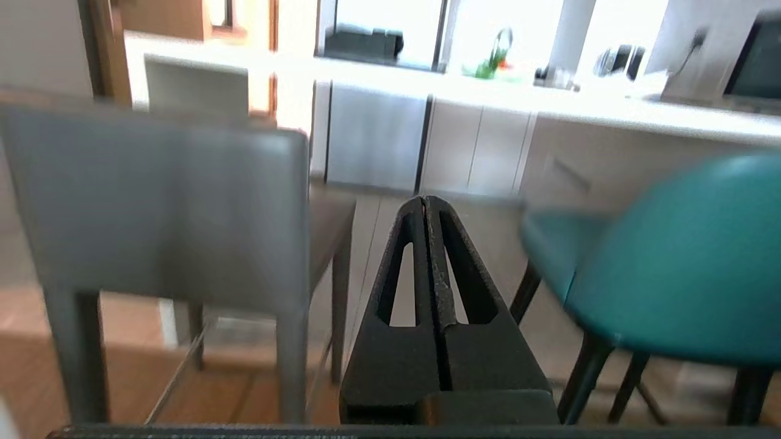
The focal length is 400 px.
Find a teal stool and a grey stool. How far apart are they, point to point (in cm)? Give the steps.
Teal stool: at (683, 261), depth ≈ 47.7 cm
Grey stool: at (158, 201), depth ≈ 46.7 cm
Gap across the image ≈ 63.7 cm
Depth gap = 47.7 - 46.7 = 1.0 cm
Distance = √(gap across the image² + depth gap²) = √(63.7² + 1.0²) = 63.7 cm
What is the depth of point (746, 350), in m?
0.537
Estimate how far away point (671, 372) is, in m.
1.175
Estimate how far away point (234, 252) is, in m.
0.491
